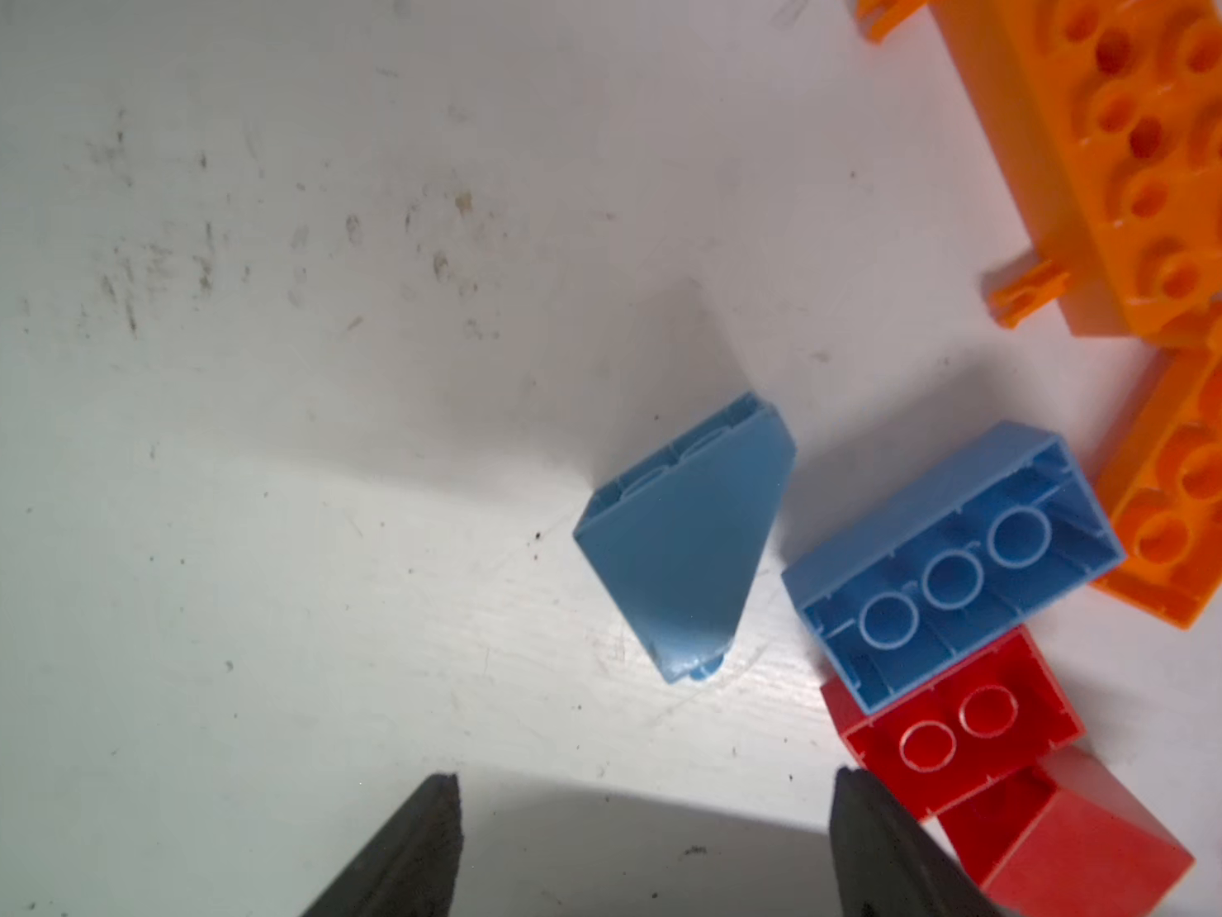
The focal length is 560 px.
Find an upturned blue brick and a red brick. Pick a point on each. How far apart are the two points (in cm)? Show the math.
Upturned blue brick: at (954, 562), depth ≈ 12.7 cm
Red brick: at (960, 729), depth ≈ 13.7 cm
Gap in the image plane ≈ 4.0 cm
Depth gap = 13.7 − 12.7 = 1.0 cm
Total distance = √(gap in the image plane² + depth gap²) = √(4.0² + 1.0²) = 4.1 cm
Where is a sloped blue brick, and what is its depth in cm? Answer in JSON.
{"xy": [685, 530], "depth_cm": 11.6}
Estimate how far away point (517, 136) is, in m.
0.13
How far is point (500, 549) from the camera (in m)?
0.15
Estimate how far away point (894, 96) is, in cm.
12.0
